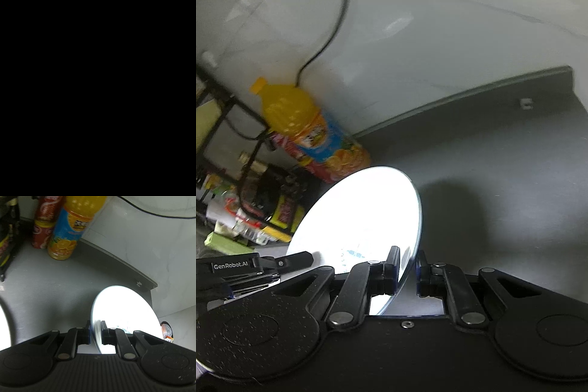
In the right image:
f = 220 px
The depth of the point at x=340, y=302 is sixty-four millimetres.
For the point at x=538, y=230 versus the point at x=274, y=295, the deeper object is the point at x=538, y=230.
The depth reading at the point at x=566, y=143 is two hundred forty-one millimetres.
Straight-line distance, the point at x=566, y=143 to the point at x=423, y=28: two hundred fifty-nine millimetres.
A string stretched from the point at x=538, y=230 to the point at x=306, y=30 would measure four hundred twenty-one millimetres.
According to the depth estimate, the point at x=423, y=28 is two hundred forty-six millimetres from the camera.
